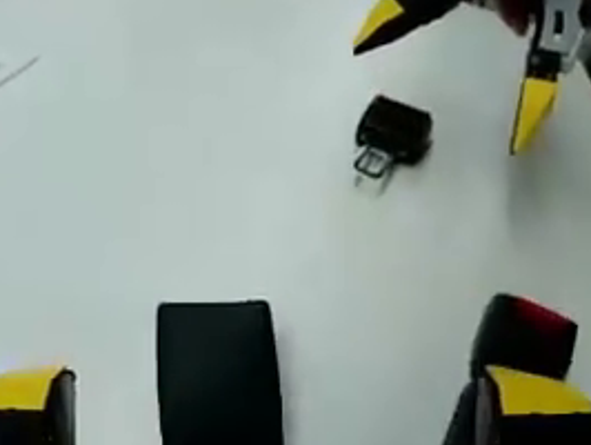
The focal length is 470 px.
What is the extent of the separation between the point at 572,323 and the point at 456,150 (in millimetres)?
180

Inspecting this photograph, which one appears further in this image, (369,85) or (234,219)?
(369,85)

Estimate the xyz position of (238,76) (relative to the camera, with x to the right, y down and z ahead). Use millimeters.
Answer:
(-48, -124, 385)

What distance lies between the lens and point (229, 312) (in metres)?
0.197

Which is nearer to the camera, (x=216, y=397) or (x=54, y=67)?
(x=216, y=397)

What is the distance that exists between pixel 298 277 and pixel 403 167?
0.125 metres

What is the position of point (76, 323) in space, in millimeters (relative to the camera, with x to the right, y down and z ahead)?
(-107, 54, 213)

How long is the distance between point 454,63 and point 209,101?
0.876 ft

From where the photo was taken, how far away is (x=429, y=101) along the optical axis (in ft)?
1.300

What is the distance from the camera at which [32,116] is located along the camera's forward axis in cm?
31.6

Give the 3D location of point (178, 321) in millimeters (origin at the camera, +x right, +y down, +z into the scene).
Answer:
(-48, 42, 190)

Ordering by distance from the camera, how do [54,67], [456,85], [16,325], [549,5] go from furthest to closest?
[456,85]
[54,67]
[549,5]
[16,325]

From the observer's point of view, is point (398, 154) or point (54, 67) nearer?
point (398, 154)

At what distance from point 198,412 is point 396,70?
0.367 m

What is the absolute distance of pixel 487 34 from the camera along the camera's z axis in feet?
1.760

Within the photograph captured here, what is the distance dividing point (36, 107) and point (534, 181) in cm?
39.7

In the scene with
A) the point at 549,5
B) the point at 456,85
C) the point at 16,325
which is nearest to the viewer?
the point at 16,325

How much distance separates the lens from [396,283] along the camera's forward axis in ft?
0.845

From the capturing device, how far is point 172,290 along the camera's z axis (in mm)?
236

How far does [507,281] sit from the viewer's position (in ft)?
0.868

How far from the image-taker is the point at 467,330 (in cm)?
24.0

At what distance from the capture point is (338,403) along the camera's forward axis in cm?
20.6

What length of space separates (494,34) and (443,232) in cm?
39.0
